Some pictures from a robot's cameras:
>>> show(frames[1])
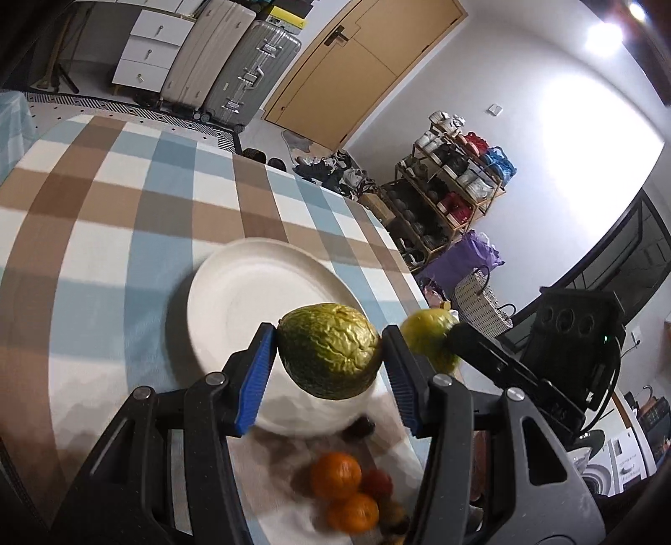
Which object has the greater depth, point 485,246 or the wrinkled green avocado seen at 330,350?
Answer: point 485,246
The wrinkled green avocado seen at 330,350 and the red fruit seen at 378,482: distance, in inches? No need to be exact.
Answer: 8 inches
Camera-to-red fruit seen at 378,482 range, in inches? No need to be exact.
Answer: 7 inches
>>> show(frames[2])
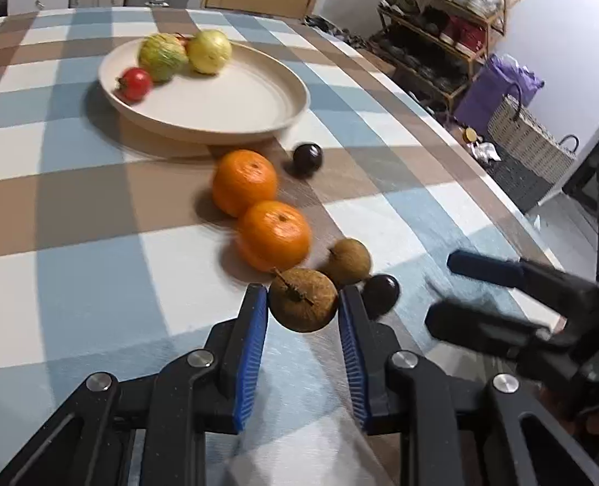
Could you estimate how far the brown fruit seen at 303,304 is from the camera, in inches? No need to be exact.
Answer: 5 inches
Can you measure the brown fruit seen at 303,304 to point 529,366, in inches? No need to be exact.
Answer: 3 inches
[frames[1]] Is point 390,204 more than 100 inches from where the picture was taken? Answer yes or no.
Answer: no
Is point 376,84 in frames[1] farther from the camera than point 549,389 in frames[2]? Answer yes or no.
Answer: yes
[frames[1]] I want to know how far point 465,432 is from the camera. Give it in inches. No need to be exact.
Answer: 2 inches
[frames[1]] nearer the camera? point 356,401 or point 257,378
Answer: point 257,378
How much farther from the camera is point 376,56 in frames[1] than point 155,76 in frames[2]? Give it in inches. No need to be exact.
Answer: 66 inches
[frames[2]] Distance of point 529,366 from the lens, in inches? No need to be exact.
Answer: 4 inches
